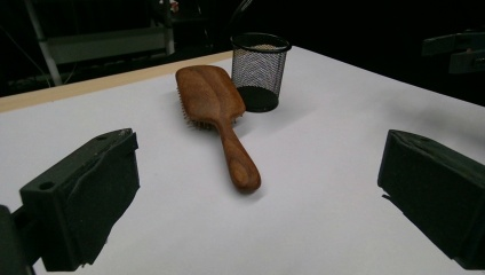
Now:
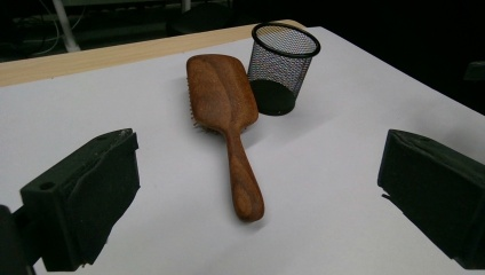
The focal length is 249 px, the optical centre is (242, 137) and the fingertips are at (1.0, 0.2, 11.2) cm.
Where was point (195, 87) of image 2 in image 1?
[185, 91]
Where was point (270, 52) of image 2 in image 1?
[249, 51]
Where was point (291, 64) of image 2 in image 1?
[268, 62]
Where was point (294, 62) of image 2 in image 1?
[271, 58]
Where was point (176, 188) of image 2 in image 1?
[176, 174]
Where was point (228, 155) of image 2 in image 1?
[221, 142]
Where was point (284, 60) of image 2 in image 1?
[262, 58]
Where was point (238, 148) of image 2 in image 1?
[230, 132]
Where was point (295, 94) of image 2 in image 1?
[277, 93]
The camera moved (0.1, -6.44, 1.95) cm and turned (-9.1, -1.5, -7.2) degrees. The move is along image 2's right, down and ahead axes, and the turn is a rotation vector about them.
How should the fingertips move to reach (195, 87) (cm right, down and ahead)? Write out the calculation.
Match in image 1: (185, 91)
Lens distortion: small
Corrected for the turn = (185, 91) rotated by (9.1, 1.5, 7.2) degrees = (198, 42)
Parallax in y = 42 - 87 = -45 px
Pixels from centre = 42 - 137 = -95 px
Depth = (focal length * move down - pixels from centre * move ahead) / parallax = (249 * (-6.44) - (-95) * 1.95) / (-45) = (-1603.56 - (-185.25)) / (-45) = -1418.31 / (-45) = 31.5 cm
Right of the camera = (x - centre x) * depth / focal length = (195 - 242) * 31.5 / 249 = -5.9 cm
Down from the camera = (y - centre y) * depth / focal length = (87 - 137) * 31.5 / 249 = -6.3 cm
Offset = (right, down, depth) - fingertips = (-5.9, -6.3, 31.5) - (1.0, 0.2, 11.2) = (-6.9, -6.5, 20.3) cm
Would closing now pinch that exact spot? no
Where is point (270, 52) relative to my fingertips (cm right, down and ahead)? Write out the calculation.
Match in image 1: (249, 51)
Lens distortion: small
Corrected for the turn = (249, 51) rotated by (9.1, 1.5, 7.2) degrees = (270, 6)
Parallax in y = 6 - 52 = -46 px
Pixels from centre = 6 - 137 = -131 px
Depth = (focal length * move down - pixels from centre * move ahead) / parallax = (249 * (-6.44) - (-131) * 1.95) / (-46) = (-1603.56 - (-255.45)) / (-46) = -1348.11 / (-46) = 29.3 cm
Right of the camera = (x - centre x) * depth / focal length = (270 - 242) * 29.3 / 249 = 3.3 cm
Down from the camera = (y - centre y) * depth / focal length = (52 - 137) * 29.3 / 249 = -10.0 cm
Offset = (right, down, depth) - fingertips = (3.3, -10.0, 29.3) - (1.0, 0.2, 11.2) = (2.3, -10.2, 18.1) cm
Would closing now pinch that exact spot? no
